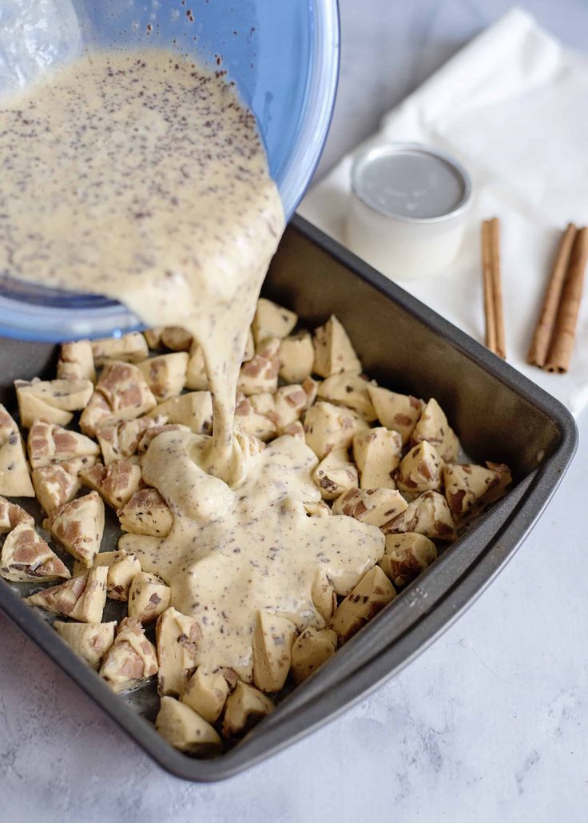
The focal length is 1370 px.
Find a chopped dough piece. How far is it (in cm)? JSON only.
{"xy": [176, 650], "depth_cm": 57.2}
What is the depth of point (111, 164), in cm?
55.4
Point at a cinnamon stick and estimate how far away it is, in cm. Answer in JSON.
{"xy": [552, 299], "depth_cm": 70.5}
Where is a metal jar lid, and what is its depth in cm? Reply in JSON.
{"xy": [411, 183], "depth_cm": 71.3}
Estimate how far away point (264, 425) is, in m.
0.651
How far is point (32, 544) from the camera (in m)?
0.596
